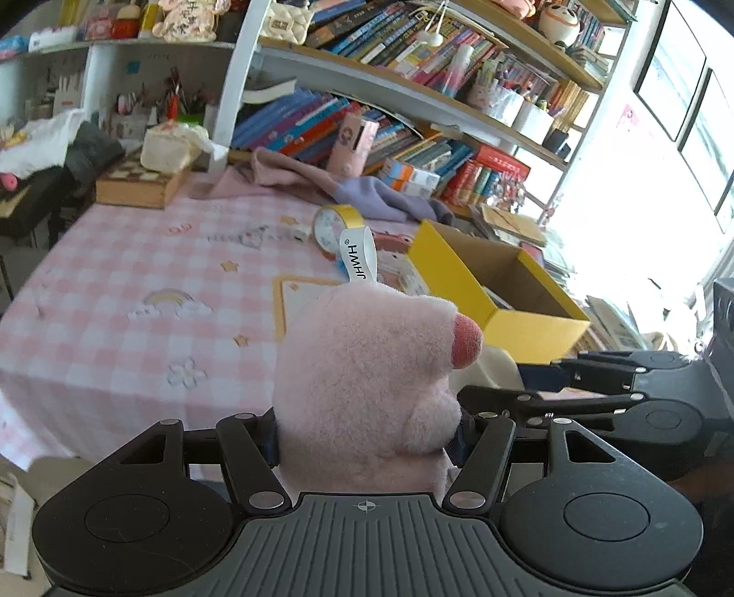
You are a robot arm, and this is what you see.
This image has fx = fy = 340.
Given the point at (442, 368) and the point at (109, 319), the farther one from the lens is the point at (109, 319).
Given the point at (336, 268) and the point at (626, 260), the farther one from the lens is the point at (626, 260).
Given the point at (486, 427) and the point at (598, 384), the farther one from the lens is the point at (598, 384).
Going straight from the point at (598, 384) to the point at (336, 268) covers 17.0 in.
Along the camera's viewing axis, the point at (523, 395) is 6.6 in out.
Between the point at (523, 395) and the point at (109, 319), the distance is 15.8 in.
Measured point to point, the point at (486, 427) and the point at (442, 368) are 0.9 in apart.
